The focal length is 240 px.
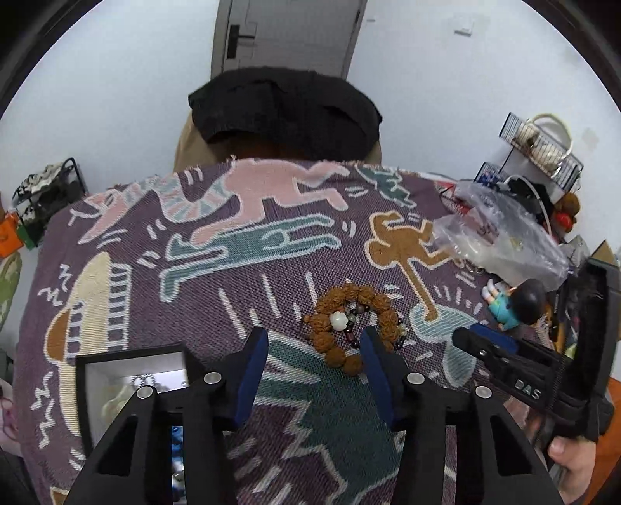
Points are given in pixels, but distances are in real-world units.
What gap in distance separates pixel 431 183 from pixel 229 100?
18.65 inches

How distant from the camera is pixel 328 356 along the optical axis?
19.7 cm

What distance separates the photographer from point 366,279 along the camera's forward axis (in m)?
0.274

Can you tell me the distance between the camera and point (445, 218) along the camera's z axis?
1.105ft

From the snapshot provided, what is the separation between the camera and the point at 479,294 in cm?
29.4

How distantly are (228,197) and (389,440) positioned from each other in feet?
1.158

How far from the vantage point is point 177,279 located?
22.7 centimetres

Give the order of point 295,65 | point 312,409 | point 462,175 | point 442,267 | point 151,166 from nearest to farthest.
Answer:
point 312,409, point 442,267, point 462,175, point 295,65, point 151,166

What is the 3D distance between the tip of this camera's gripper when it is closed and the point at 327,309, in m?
0.087

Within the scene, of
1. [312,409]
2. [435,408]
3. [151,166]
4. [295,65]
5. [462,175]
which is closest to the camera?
[435,408]

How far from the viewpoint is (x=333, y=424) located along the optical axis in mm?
170

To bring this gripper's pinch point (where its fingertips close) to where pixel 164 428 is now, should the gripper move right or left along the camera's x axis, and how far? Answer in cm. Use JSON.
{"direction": "left", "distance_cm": 5.2}

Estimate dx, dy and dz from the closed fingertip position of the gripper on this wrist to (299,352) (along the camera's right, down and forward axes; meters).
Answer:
(-0.012, 0.039, 0.077)

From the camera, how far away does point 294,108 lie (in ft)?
1.500

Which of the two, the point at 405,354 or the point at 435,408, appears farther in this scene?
the point at 405,354

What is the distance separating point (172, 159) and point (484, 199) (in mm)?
1681

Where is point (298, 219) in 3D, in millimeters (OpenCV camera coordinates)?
(-19, -69, 316)

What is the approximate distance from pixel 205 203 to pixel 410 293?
0.300 meters

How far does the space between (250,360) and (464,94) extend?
1076 mm

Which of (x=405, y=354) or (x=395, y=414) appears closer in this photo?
(x=395, y=414)

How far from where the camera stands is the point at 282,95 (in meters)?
0.436

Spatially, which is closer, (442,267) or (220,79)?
(442,267)

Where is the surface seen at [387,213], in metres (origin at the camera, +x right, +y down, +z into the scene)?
(0.120, -0.091, 0.365)

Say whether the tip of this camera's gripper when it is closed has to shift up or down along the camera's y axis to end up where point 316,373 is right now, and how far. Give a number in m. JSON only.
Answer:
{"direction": "down", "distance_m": 0.056}

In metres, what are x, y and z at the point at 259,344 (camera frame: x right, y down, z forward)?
(-0.025, 0.035, 0.106)

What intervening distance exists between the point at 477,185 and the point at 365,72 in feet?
4.102

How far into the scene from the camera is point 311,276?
26.3 cm
